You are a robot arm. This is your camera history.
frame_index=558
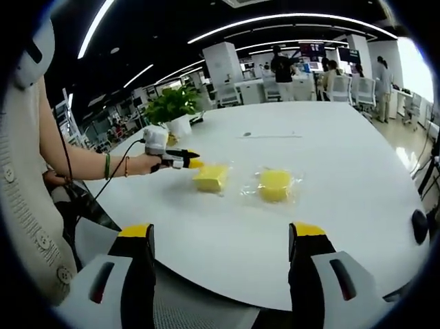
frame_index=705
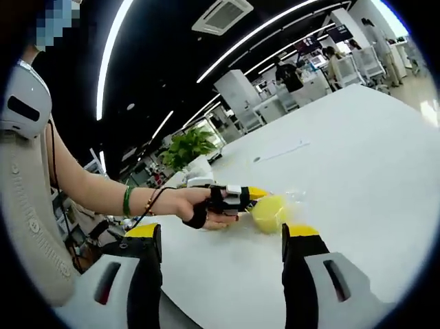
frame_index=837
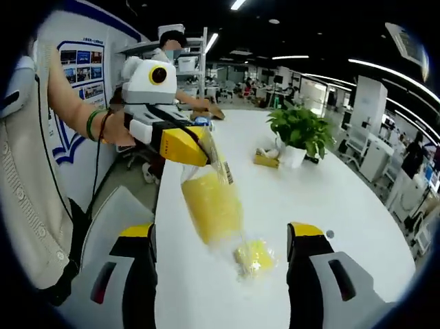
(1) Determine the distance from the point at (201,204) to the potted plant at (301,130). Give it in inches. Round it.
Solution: 25 in.
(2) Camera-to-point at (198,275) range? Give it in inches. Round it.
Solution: 12 in.
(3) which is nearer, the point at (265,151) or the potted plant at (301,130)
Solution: The potted plant at (301,130).
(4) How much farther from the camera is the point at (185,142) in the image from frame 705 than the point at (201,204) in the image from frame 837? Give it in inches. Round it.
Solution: 30 in.
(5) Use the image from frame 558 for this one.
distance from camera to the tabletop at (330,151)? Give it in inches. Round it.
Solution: 16 in.
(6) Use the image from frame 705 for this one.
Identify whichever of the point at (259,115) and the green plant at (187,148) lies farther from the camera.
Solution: The point at (259,115).
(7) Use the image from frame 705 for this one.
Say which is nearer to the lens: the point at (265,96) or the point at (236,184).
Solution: The point at (236,184).
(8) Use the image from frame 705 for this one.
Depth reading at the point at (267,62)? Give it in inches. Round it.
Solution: 204 in.
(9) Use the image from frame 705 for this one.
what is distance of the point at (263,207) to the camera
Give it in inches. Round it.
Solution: 11 in.
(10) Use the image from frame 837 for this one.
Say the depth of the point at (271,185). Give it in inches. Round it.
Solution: 24 in.
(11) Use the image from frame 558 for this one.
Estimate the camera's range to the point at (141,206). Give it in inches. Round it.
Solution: 17 in.
